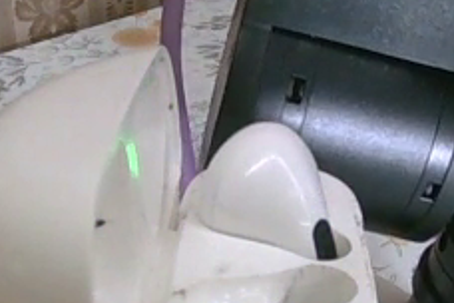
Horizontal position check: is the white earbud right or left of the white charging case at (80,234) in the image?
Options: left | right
right
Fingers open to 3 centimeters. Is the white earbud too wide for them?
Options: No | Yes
No
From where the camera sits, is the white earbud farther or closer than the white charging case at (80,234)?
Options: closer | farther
farther
